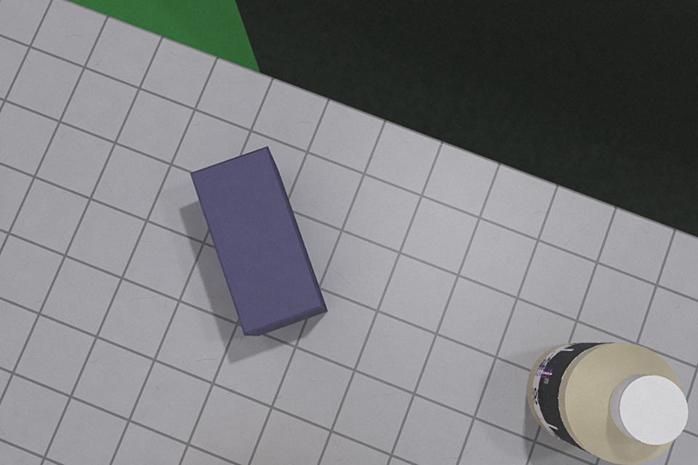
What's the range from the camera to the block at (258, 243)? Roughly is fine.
0.41 m.

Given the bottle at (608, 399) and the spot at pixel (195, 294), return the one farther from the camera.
The spot at pixel (195, 294), I'd say.

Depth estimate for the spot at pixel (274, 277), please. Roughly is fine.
0.40 m from the camera.

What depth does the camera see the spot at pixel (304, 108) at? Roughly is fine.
Roughly 0.48 m from the viewpoint.

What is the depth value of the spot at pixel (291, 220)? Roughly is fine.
Approximately 0.41 m.

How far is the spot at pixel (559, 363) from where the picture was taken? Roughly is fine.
0.41 m or so.

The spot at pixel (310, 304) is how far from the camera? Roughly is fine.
Roughly 0.40 m.

